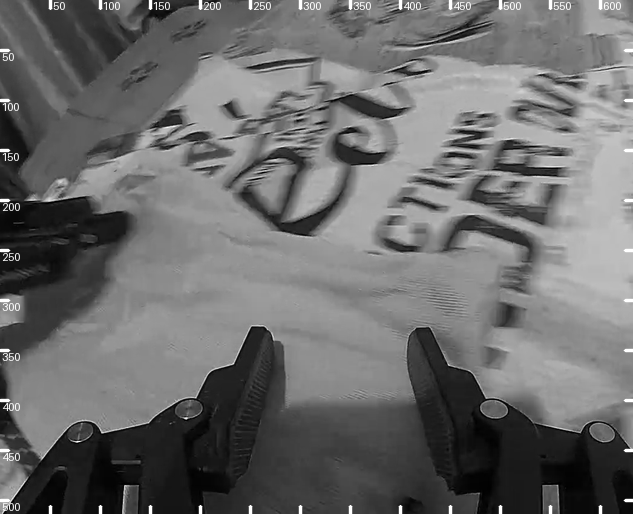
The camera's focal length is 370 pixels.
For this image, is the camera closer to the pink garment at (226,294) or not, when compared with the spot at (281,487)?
No

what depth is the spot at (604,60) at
Approximately 198 millimetres

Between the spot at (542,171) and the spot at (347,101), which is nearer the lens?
The spot at (542,171)

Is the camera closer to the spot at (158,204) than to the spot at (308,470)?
No

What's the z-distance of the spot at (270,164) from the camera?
Approximately 223 millimetres

